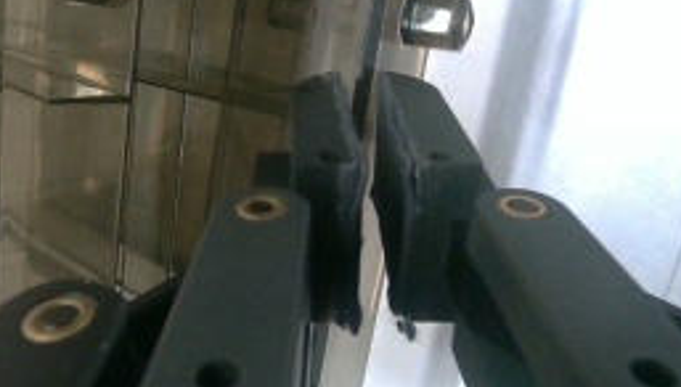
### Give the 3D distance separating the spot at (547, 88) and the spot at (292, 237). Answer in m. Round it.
0.10 metres

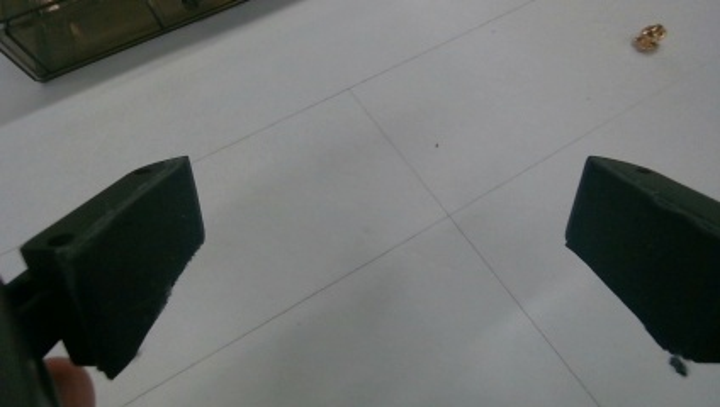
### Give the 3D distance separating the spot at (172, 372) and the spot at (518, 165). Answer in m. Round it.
0.17 metres

